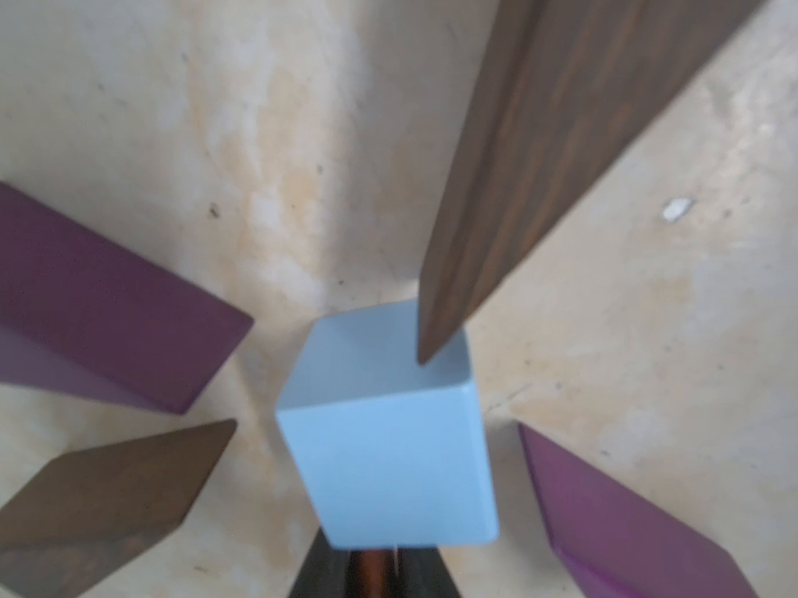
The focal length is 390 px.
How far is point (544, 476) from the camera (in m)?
0.075
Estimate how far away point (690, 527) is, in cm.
9.1
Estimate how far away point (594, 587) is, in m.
0.066
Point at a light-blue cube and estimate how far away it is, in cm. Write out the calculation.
Position in the image: (380, 421)
Endpoints: (290, 450), (480, 415)
Apparent size = √((480 − 290)² + (450 − 415)²) = 193 px
Real size ≈ 2.8 cm
Distance = focal length × real size ÷ apparent size = 390 × 2.8 ÷ 193 = 5.7 cm
